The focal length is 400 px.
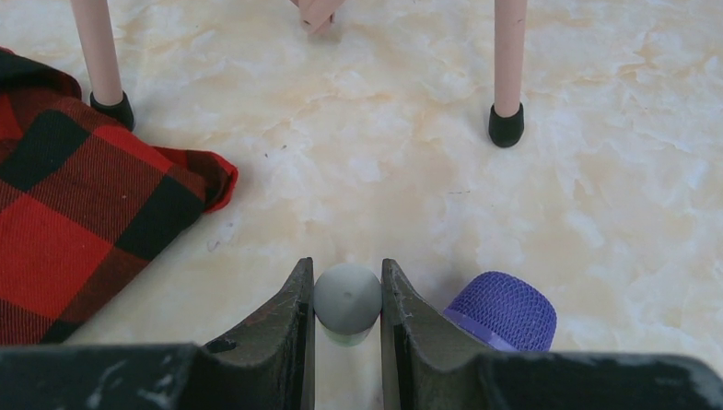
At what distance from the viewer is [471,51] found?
0.270 metres

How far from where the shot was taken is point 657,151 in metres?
0.247

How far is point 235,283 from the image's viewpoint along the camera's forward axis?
0.201 meters

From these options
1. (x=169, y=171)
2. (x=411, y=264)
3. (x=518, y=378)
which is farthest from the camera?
(x=411, y=264)

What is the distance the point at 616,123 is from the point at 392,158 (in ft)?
0.489

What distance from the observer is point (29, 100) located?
0.195 meters

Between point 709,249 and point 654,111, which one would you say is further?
point 654,111

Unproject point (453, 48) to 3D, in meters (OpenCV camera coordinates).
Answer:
(0.062, -0.106, 0.270)

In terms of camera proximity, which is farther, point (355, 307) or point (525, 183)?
point (525, 183)

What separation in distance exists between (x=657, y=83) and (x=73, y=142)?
349mm

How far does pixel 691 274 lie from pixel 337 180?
20.4 cm

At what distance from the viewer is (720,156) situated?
0.816ft

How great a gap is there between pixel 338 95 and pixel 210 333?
154mm

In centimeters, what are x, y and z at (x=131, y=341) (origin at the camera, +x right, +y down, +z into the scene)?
(-11.0, 6.5, 18.8)

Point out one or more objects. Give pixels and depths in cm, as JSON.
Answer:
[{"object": "pale green cap", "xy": [347, 298], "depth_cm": 12.6}]

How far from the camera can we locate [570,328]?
20.2cm

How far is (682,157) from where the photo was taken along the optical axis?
247 millimetres

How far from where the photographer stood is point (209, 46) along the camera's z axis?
259mm
